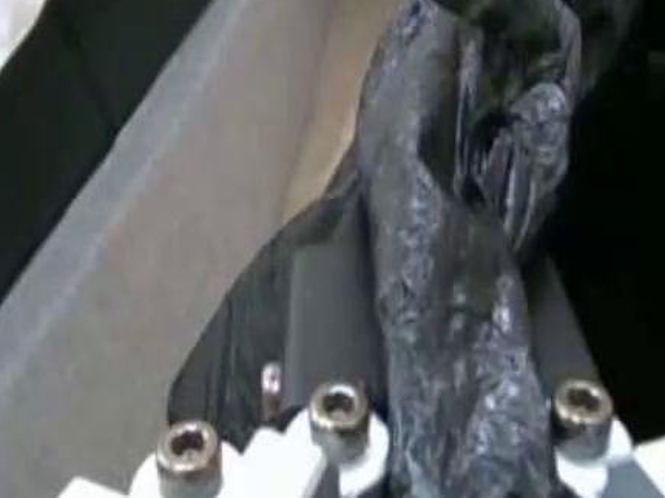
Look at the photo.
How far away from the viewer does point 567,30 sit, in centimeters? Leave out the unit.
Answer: 13.3
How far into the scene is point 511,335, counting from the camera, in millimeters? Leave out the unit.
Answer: 101
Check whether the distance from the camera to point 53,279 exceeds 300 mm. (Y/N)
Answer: Y
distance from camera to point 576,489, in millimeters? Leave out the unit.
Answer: 92
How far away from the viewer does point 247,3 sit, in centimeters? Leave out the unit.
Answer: 71.5
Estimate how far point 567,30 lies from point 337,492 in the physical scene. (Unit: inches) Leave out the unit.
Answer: 3.1
